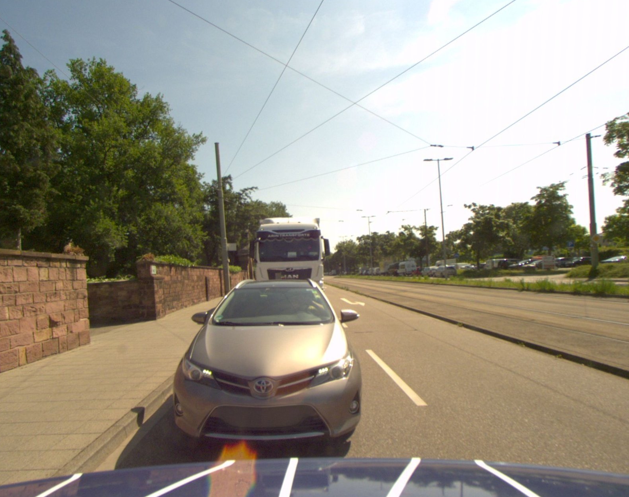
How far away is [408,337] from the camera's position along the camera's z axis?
9.00m

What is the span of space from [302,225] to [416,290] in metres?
14.0

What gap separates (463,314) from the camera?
12.3m

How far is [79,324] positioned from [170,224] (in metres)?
23.9

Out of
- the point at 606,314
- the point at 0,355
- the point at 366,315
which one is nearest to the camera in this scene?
the point at 0,355

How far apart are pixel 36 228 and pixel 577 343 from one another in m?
18.6

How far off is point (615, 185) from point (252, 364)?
2708 centimetres

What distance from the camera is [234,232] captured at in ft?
123

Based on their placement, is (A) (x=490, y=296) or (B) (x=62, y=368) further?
(A) (x=490, y=296)

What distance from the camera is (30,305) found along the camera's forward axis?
6.04m

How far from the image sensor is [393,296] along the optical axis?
21.2 metres

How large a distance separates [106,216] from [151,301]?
14.8m

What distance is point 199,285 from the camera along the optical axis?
18.4 meters

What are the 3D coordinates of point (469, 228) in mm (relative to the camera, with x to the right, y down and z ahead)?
(19322, -2373, 47226)

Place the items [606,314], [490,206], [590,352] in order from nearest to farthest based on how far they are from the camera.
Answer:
[590,352]
[606,314]
[490,206]

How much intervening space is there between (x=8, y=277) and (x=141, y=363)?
8.43 ft

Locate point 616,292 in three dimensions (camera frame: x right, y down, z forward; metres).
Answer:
(10.89, 1.65, 13.64)

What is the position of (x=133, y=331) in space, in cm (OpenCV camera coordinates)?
(-557, 256, 1054)

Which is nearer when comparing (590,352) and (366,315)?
(590,352)

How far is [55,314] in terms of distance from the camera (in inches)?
262

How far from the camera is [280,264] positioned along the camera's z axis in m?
12.7

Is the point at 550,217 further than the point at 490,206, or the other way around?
the point at 490,206

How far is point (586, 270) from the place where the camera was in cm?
2772
